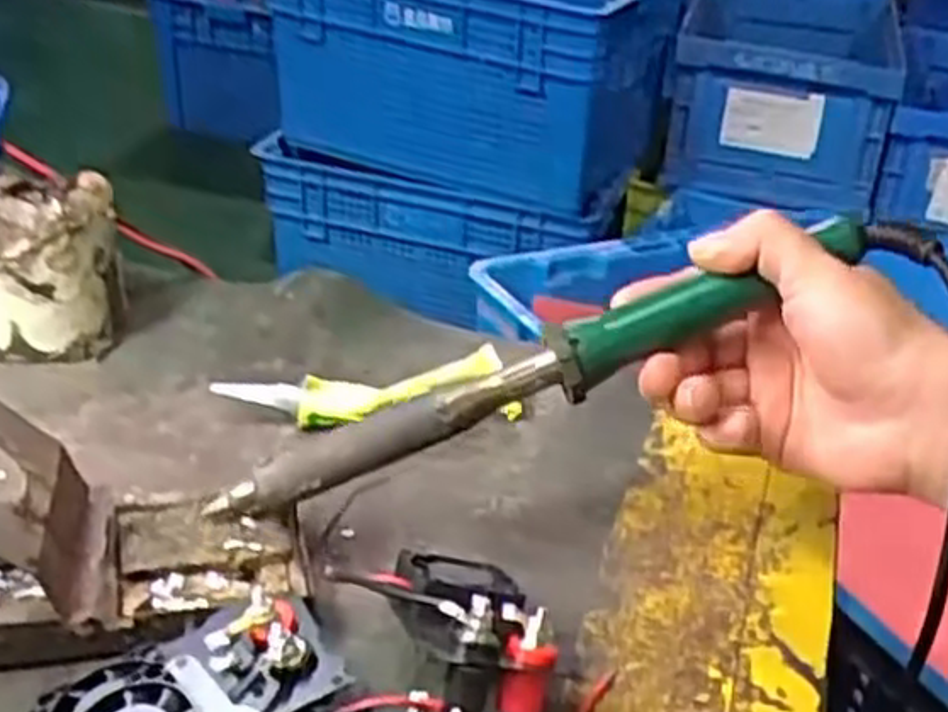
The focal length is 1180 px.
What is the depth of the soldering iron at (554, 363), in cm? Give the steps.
Edge pixels: (212, 518), (859, 221)
True size across the view ≈ 26.7 cm
Size in pixels = √((859 - 212)² + (518 - 221)²) = 712 px
Distance = focal length × true size / size in pixels = 1180 × 26.7 / 712 = 44.2 cm
